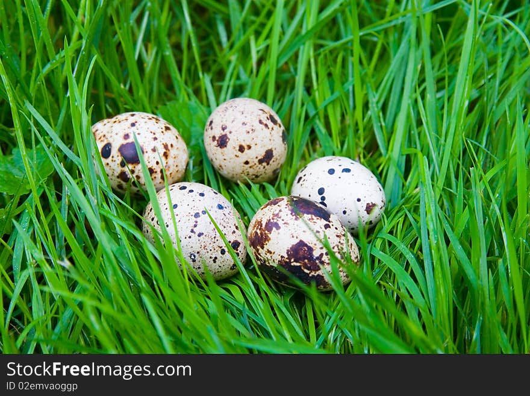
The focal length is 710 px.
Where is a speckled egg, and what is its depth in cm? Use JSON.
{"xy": [299, 242], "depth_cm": 19.6}
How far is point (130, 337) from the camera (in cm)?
17.8
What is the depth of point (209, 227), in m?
0.201
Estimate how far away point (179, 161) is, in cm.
22.0
